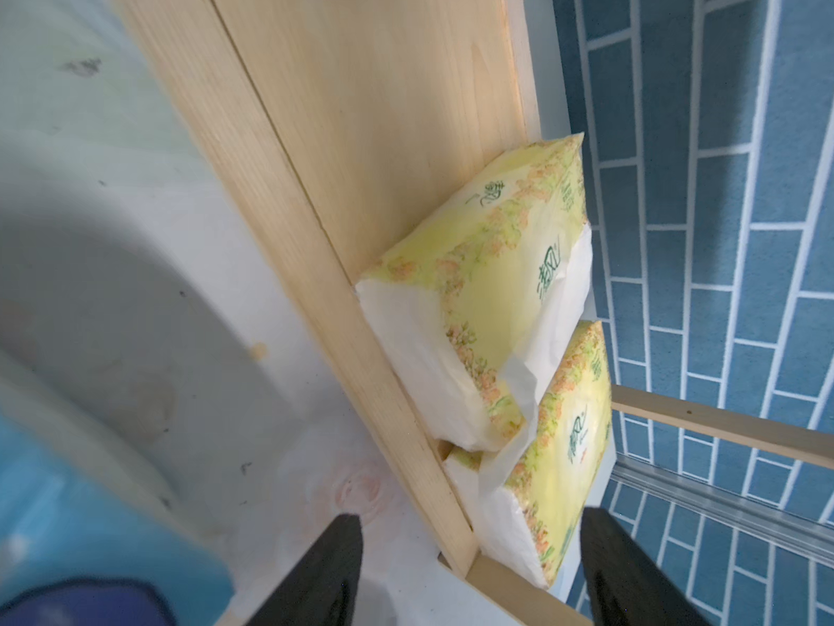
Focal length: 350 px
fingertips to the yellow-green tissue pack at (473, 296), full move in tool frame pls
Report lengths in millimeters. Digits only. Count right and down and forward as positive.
+3, -39, +54
